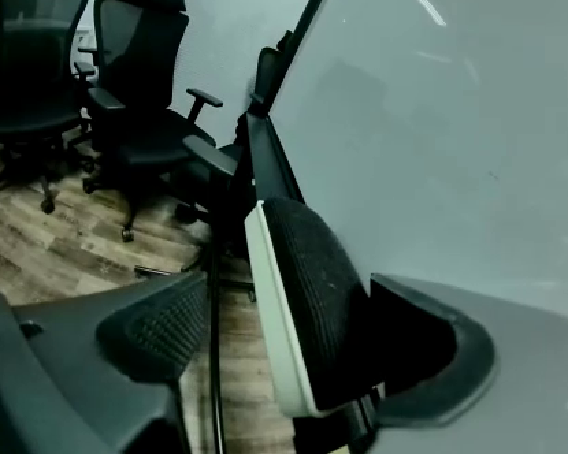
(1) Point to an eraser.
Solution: (323, 281)
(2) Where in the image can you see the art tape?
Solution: No art tape in this image.
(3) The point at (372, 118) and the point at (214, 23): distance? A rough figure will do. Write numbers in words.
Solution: One hundred thirty-one centimetres.
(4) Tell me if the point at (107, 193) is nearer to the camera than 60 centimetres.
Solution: No.
